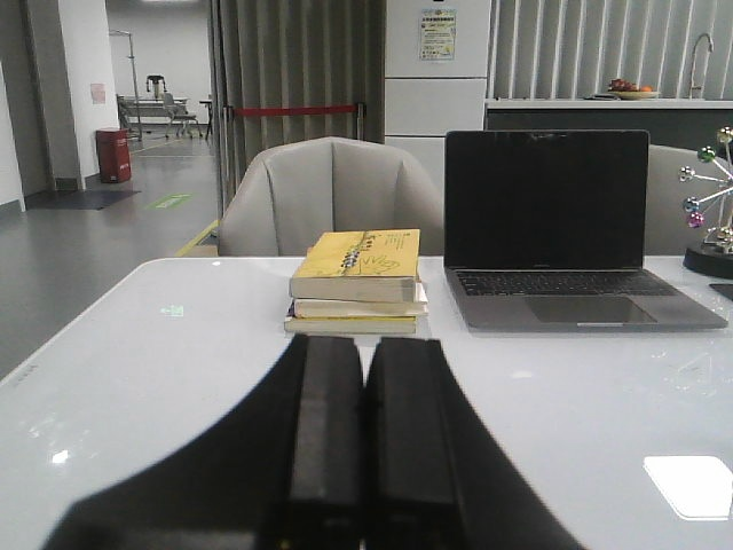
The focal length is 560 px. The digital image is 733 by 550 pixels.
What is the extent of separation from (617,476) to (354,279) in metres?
0.324

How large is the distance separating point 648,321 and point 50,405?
2.068ft

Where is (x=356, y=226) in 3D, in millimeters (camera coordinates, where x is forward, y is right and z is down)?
(1188, -23, -49)

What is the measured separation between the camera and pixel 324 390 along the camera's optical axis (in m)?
0.097

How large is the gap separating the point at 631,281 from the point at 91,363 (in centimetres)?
68.5

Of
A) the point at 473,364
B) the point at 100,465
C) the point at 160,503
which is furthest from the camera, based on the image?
the point at 473,364

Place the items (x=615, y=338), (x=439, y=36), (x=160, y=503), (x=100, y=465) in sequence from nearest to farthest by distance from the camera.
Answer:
1. (x=160, y=503)
2. (x=100, y=465)
3. (x=615, y=338)
4. (x=439, y=36)

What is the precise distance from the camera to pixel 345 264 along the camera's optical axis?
68.3 cm

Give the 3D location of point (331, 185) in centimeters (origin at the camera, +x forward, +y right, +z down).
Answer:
(119.1, -7.6, -13.7)

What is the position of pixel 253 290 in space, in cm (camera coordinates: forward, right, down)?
(77.6, -15.7, 5.7)

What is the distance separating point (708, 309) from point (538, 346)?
0.788ft

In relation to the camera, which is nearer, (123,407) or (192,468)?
(192,468)

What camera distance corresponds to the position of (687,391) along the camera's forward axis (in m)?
0.525

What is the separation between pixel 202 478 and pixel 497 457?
1.57 inches

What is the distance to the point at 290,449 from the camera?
0.257 ft

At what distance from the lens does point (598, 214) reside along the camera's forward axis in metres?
0.834

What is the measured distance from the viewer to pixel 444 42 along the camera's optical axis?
9.800ft

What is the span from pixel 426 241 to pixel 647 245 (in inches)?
16.53

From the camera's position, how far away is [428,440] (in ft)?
0.268

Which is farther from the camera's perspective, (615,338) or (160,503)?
(615,338)

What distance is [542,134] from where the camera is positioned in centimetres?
81.6

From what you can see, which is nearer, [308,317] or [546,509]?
[546,509]

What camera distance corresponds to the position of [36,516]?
0.375 m
